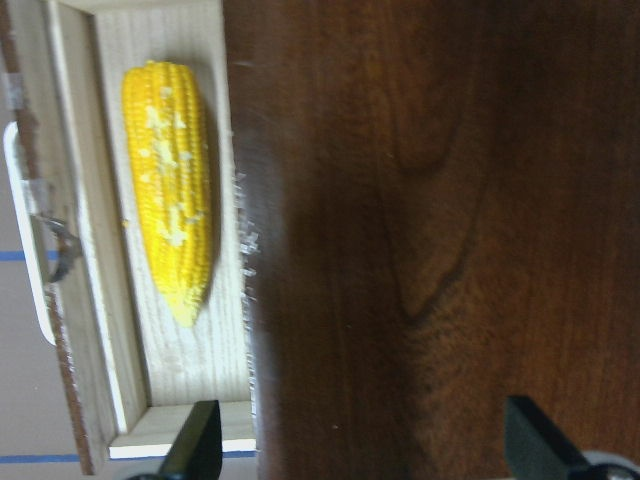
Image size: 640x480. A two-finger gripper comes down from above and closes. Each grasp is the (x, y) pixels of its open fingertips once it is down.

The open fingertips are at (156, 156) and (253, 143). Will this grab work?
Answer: No

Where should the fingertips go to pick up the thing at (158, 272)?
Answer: [[132, 205], [228, 196]]

